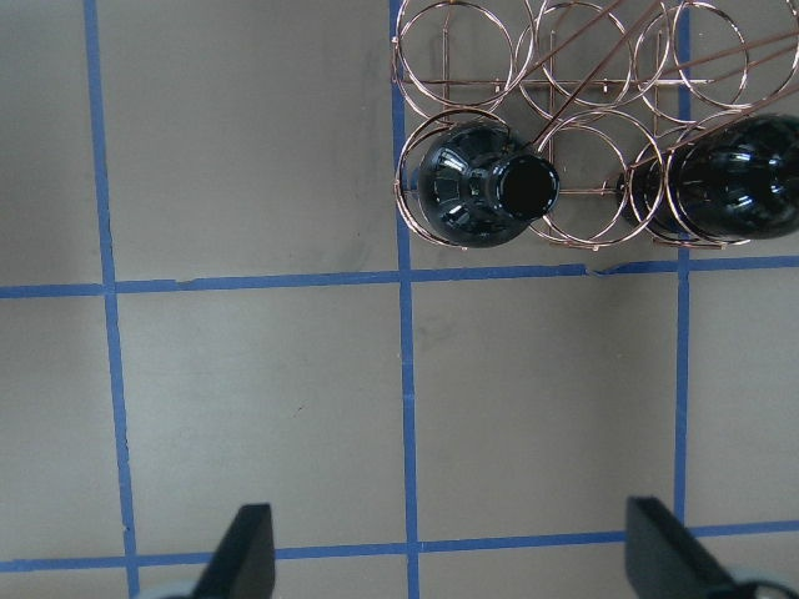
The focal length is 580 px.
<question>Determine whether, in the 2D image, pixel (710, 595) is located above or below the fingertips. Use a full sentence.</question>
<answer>Pixel (710, 595) appears below the fingertips in the 2D image.</answer>
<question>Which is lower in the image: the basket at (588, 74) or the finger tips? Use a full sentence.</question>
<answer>The finger tips are lower in the image.</answer>
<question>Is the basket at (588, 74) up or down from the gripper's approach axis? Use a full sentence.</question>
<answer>In the end effector's frame, the vertical direction toward the basket at (588, 74) is up.</answer>
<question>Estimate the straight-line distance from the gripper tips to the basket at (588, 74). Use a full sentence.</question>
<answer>The straight-line distance between the gripper tips and the basket at (588, 74) is 41.9 centimetres.</answer>
